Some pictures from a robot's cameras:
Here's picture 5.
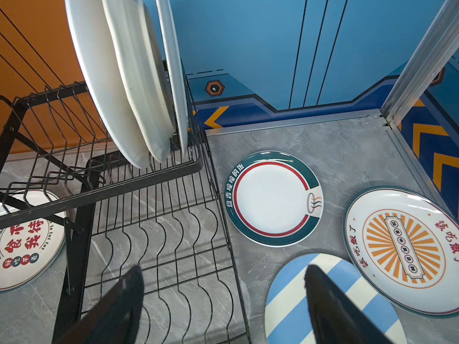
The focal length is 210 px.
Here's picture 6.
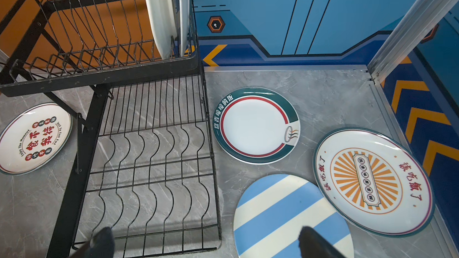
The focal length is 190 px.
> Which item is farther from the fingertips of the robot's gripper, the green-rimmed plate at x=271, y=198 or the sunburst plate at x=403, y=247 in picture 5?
sunburst plate
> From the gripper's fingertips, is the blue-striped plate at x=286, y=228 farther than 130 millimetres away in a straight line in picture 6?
Yes
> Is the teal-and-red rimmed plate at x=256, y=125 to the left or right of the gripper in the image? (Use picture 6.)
right
